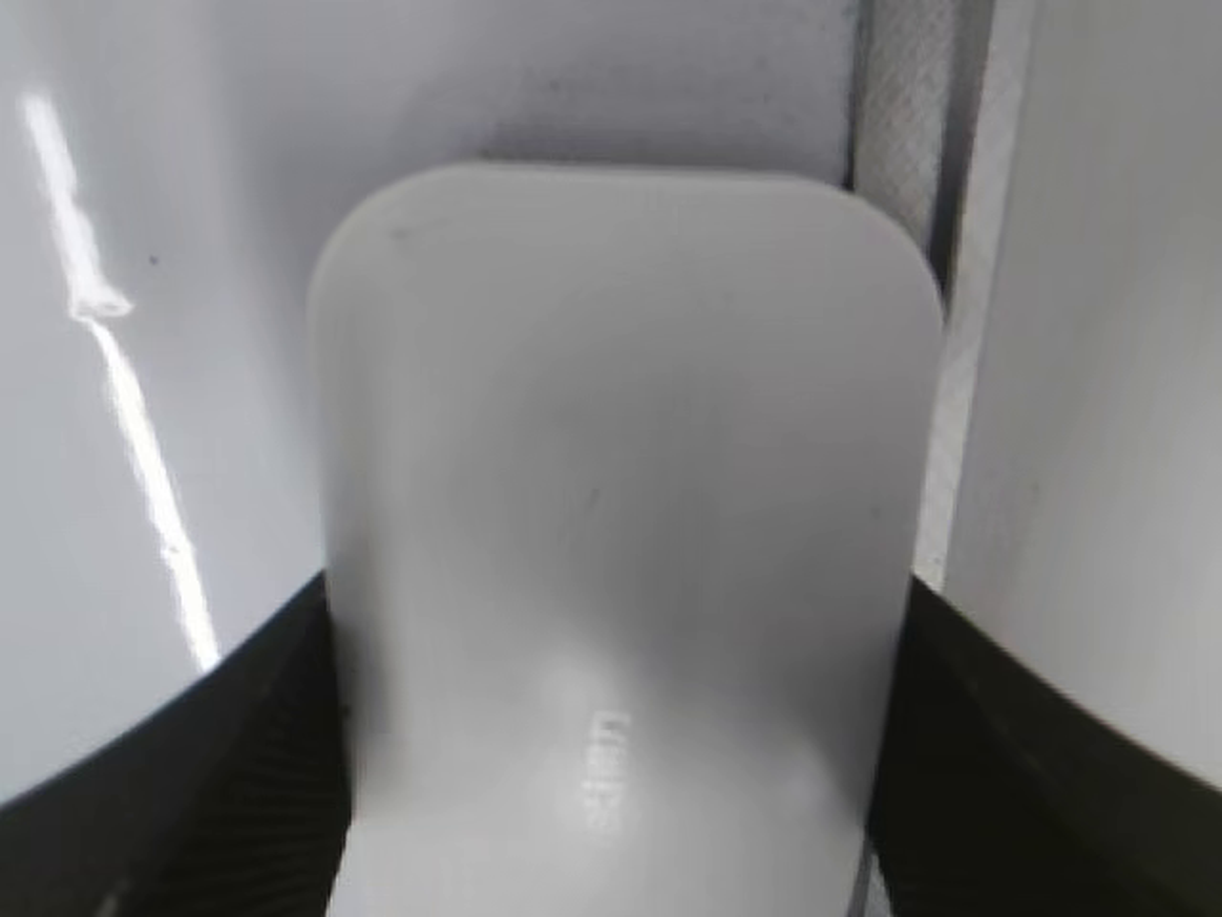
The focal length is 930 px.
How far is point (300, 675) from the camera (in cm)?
9.1
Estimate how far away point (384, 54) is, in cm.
10.9
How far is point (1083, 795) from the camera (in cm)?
7.0
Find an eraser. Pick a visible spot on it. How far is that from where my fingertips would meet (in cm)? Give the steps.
Where the fingertips would meet: at (606, 620), depth ≈ 12.1 cm
Eraser: at (631, 480), depth ≈ 9.2 cm
Forward = object depth - fingertip depth = 9.2 - 12.1 = -2.9 cm
Right of the fingertips ≈ 0.3 cm
Down from the fingertips ≈ -2.0 cm
Straight-line distance = √(forward² + right² + down²) = √((-2.9)² + 0.3² + (-2.0)²) = 3.5 cm
